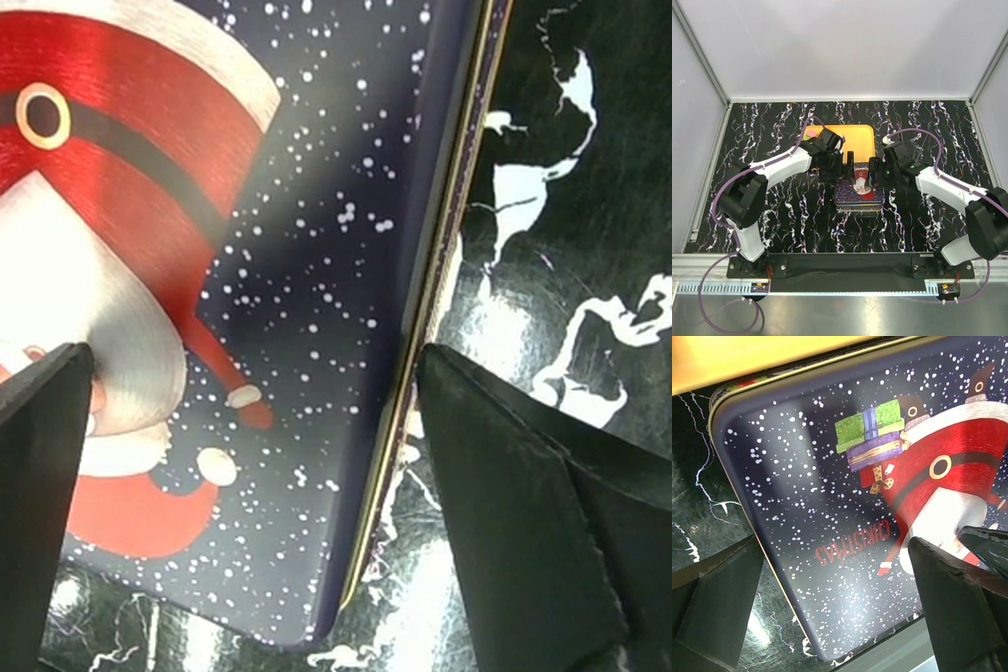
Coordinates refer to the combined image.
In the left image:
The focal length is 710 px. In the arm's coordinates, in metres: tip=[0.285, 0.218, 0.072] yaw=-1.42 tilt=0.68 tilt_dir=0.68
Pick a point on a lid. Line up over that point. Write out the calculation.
Lid: pixel (127, 115)
Going straight down, the gripper lands at: (252, 361)
Gap right in the image ≈ -0.020 m
Gap up in the image ≈ 0.051 m
Image right, in the arm's axes = (cos(yaw), sin(yaw)) = (cos(-1.42), sin(-1.42)) = (0.150, -0.989)
Image up, in the arm's axes = (-sin(yaw), cos(yaw)) = (0.989, 0.150)
Move = gap right · image right + gap up · image up = -0.020 · (0.150, -0.989) + 0.051 · (0.989, 0.150) = (0.047, 0.027) m
Target = tip + move = (0.285, 0.218) + (0.047, 0.027) = (0.332, 0.245) m
Length of the move = √(0.047² + 0.027²) = 0.054 m
Lined up already (within 0.02 m)? 0.054 ≥ 0.02, so no
